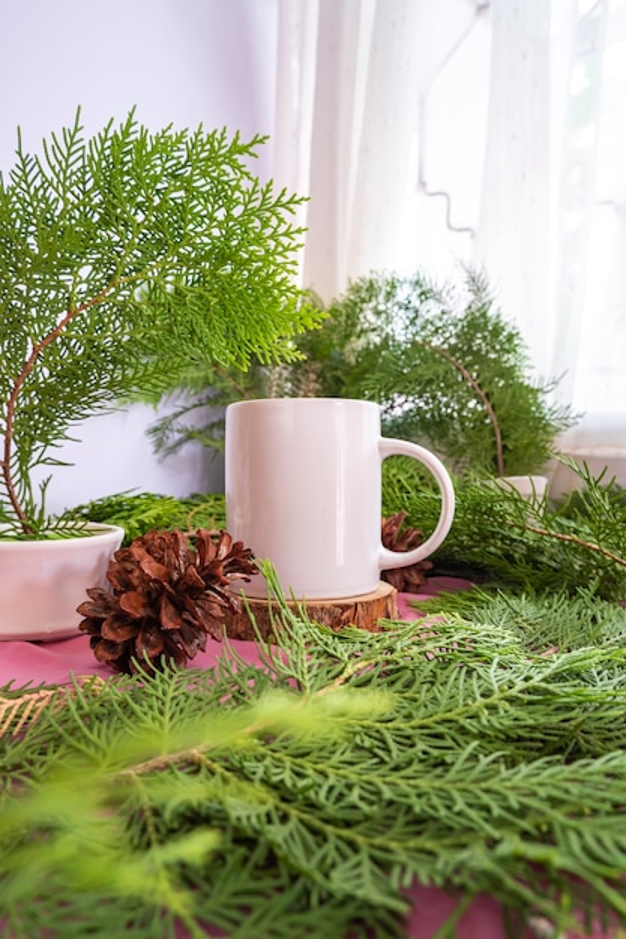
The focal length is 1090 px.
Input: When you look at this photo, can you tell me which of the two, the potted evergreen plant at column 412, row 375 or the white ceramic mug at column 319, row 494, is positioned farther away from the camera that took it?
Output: the potted evergreen plant
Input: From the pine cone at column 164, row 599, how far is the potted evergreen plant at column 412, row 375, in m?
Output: 0.373 m
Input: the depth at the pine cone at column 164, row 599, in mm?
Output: 525 mm
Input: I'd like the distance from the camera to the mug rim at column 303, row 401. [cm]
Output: 58.2 cm
